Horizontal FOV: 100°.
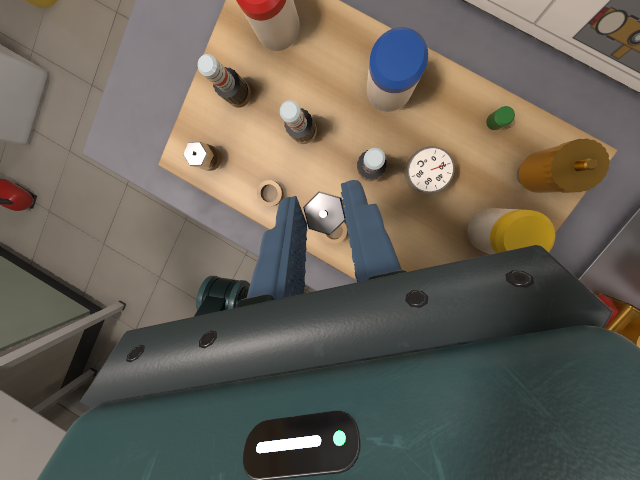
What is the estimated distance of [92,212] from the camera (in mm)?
1216

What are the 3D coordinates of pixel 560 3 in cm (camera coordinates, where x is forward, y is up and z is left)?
(20.9, 18.4, -18.7)

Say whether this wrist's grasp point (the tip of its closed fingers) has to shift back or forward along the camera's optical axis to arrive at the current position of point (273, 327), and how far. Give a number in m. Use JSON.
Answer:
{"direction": "back", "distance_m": 0.088}

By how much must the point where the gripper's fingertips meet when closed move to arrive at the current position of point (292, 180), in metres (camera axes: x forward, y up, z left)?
(0.122, 0.040, 0.030)

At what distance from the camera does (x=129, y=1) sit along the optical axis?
1061 millimetres

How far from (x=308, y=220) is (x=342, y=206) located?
0.020 metres

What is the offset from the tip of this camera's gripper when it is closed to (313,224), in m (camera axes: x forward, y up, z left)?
(-0.002, -0.011, 0.005)

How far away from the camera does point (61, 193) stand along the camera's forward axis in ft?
4.007

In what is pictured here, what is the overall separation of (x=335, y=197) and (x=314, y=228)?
0.021 m

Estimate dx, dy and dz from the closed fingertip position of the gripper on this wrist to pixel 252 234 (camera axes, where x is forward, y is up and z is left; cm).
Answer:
(14.5, -1.4, 7.6)

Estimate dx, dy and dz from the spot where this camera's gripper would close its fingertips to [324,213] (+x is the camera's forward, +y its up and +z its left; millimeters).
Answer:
(-10, -6, -1)

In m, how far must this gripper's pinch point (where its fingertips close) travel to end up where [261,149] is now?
0.153

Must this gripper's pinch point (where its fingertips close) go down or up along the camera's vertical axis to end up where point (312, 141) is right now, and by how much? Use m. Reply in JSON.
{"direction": "up", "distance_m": 0.077}

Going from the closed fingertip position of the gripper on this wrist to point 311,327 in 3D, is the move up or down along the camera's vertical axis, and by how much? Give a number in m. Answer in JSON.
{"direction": "down", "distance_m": 0.040}

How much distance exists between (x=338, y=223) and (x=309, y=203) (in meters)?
0.019

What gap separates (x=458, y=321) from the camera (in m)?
0.052

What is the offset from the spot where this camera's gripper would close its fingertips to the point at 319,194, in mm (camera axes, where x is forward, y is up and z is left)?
(-5, 5, 2)

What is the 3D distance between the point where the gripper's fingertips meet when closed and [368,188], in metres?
0.126

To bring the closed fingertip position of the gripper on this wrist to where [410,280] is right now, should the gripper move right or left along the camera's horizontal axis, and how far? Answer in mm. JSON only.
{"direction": "right", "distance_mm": 19}

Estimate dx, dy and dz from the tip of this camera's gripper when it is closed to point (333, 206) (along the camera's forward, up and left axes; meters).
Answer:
(-0.005, -0.002, -0.006)
